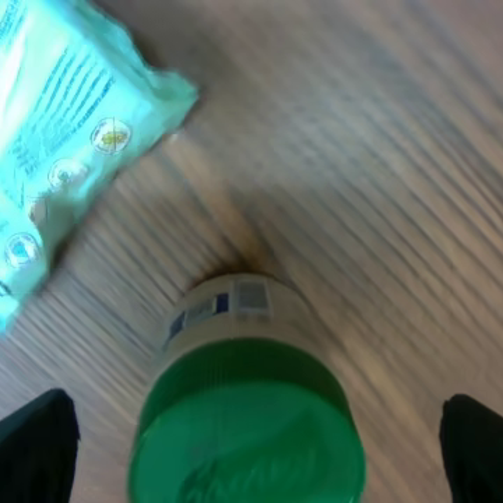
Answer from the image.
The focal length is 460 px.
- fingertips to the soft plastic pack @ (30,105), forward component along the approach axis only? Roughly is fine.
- About 75 mm.
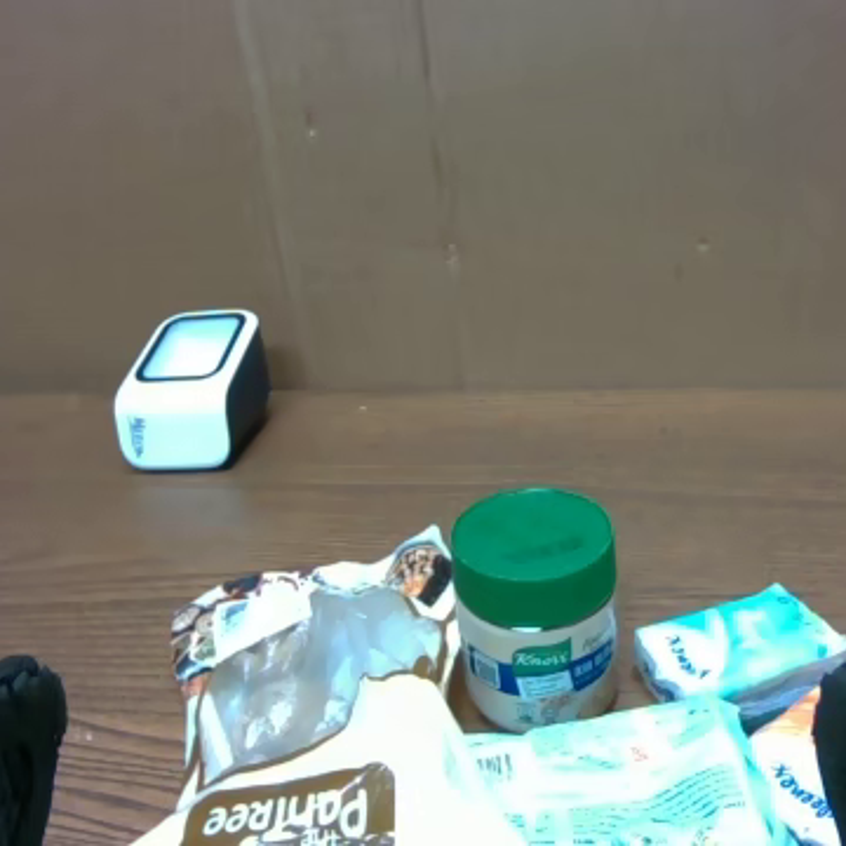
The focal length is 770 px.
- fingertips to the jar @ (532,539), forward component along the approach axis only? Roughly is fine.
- About 180 mm.
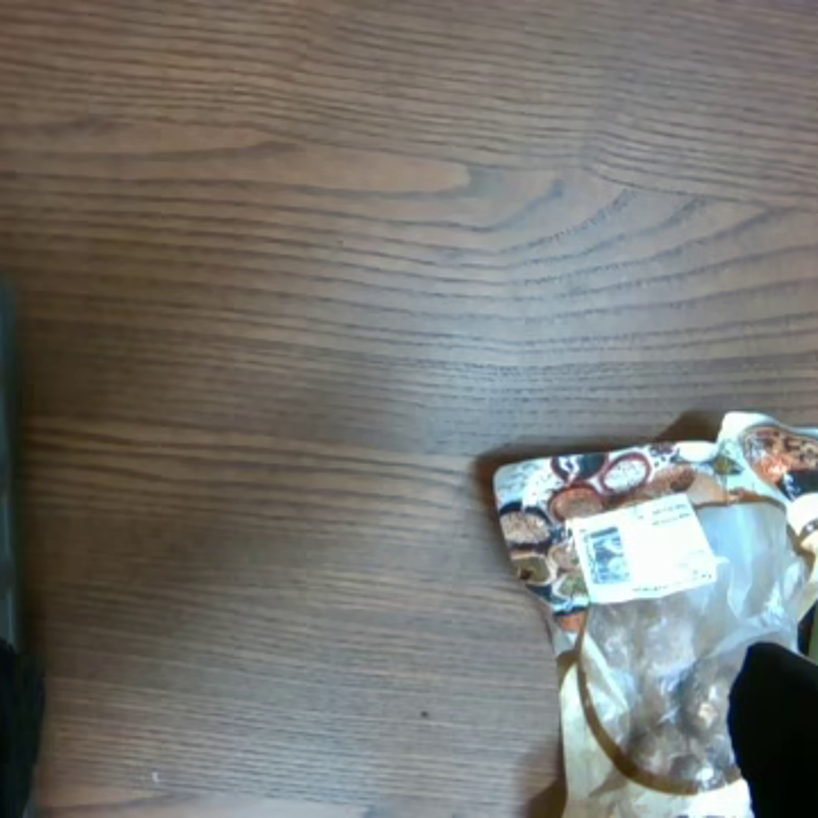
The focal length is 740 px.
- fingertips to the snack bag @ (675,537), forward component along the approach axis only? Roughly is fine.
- About 166 mm.
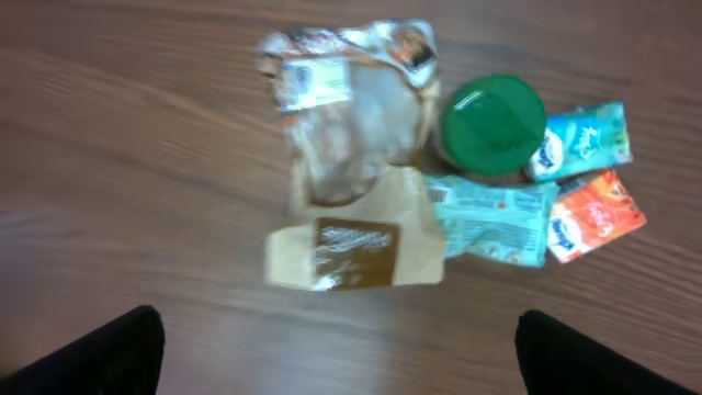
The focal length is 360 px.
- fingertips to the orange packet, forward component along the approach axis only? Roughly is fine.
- About 182 mm.
